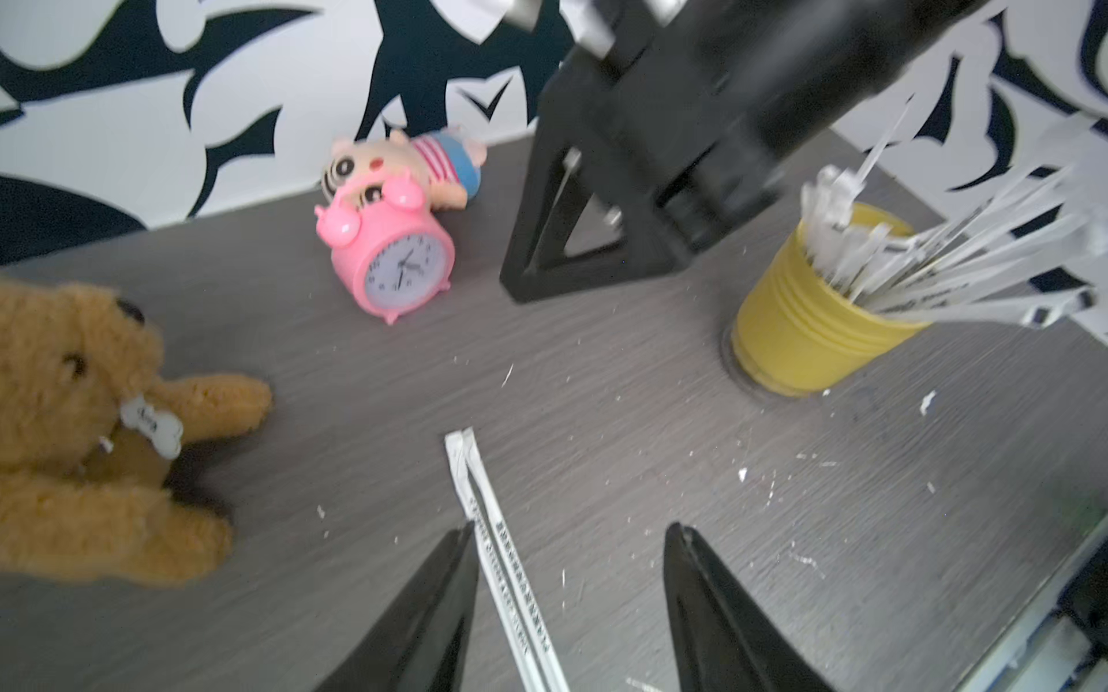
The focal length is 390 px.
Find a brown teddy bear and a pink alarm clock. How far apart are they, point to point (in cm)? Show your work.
Brown teddy bear: at (109, 529), depth ~ 19.2 cm
Pink alarm clock: at (390, 243), depth ~ 34.4 cm
Offset across the image ~ 18.1 cm
Depth offset = 34.4 - 19.2 = 15.2 cm
Distance = sqrt(offset across the image**2 + depth offset**2) = sqrt(18.1**2 + 15.2**2) = 23.6 cm
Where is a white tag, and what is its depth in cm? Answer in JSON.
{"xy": [140, 416], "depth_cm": 24.5}
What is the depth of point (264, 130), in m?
0.442
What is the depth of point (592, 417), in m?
0.373
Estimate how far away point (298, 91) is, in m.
0.434
